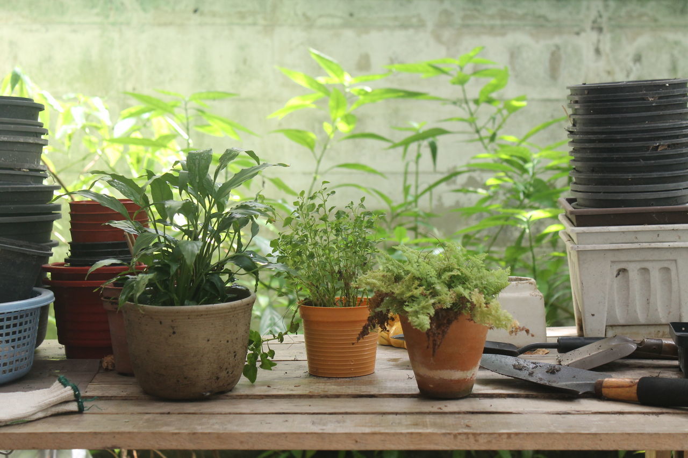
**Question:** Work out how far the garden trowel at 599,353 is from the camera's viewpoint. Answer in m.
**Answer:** 1.70

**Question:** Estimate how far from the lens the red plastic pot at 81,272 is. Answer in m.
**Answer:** 1.80

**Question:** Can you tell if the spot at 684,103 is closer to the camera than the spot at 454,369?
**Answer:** No

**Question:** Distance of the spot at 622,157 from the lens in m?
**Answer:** 1.88

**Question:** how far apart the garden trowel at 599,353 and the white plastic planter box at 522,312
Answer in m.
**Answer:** 0.20

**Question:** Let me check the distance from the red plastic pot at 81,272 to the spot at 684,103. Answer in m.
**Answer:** 1.16

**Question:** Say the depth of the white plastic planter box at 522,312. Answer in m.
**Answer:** 1.87

